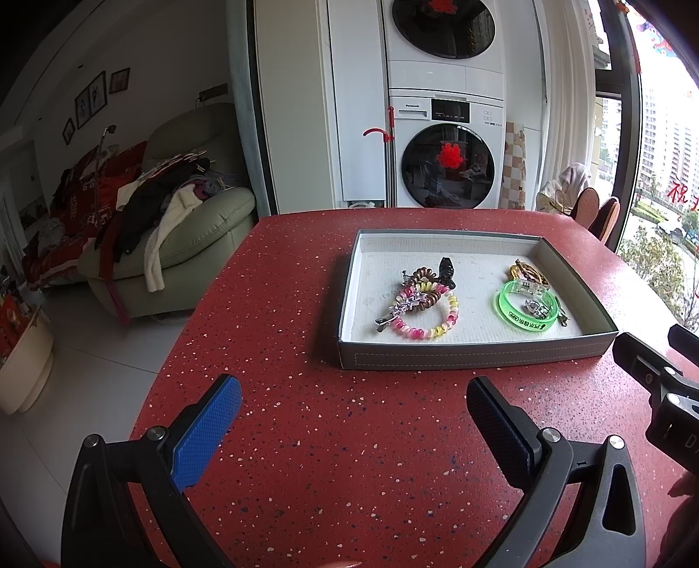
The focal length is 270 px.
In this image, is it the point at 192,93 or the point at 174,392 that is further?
the point at 192,93

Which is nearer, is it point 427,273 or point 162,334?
point 427,273

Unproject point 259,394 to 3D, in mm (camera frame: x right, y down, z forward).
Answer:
(-80, 83, 213)

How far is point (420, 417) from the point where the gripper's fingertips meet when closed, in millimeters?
94

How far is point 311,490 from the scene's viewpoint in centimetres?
14.7

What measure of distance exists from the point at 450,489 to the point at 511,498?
47 mm

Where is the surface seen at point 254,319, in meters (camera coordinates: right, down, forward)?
(-0.111, 0.023, 0.293)

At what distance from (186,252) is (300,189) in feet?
1.763

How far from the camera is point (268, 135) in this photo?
920 mm

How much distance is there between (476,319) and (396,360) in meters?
0.108

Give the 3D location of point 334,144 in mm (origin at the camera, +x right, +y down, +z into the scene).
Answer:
(-83, -729, 1124)

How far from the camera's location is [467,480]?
14.1cm

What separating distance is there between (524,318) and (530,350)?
5.2 centimetres

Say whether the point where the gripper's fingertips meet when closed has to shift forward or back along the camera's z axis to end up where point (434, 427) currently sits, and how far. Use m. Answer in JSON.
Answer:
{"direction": "forward", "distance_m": 0.047}

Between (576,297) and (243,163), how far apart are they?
1.412 metres

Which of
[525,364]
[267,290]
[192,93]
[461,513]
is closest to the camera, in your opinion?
[461,513]

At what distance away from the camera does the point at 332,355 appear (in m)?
0.243

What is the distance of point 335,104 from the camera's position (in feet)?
3.517

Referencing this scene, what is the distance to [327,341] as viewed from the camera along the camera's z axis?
0.845 ft

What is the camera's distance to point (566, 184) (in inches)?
31.35

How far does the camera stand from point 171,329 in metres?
1.094

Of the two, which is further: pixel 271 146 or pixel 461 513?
pixel 271 146

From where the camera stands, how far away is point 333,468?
15.9cm

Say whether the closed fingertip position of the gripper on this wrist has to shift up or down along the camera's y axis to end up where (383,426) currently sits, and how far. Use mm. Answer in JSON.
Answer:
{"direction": "down", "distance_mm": 60}

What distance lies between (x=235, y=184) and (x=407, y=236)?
1116mm

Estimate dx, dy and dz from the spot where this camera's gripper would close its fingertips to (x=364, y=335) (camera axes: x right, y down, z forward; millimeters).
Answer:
(12, 0, 124)

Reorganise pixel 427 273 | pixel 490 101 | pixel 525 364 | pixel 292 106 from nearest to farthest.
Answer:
pixel 525 364 < pixel 427 273 < pixel 292 106 < pixel 490 101
